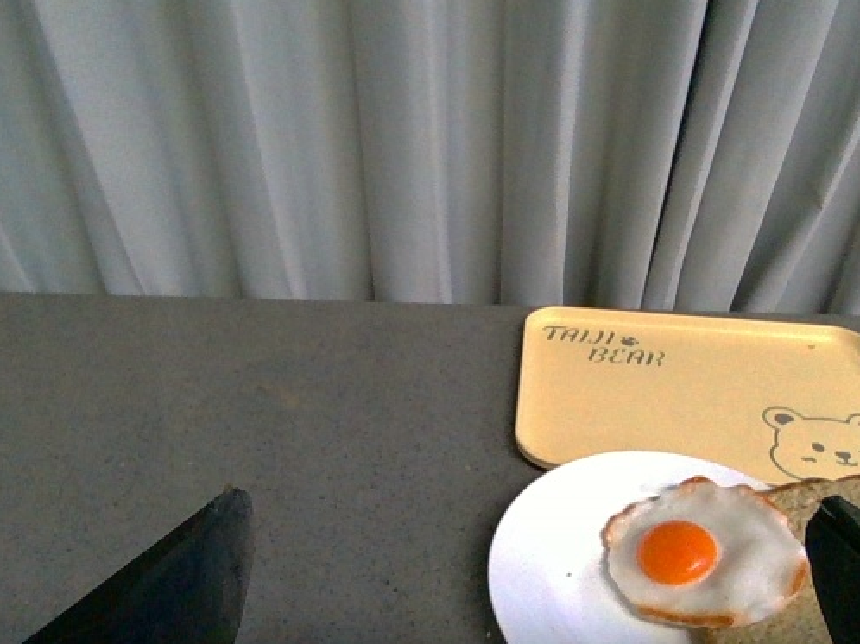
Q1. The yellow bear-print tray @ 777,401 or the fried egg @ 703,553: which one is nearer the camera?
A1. fried egg

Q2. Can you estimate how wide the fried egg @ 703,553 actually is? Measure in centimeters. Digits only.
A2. 9.5

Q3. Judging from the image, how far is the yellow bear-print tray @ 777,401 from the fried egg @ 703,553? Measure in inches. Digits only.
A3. 9.5

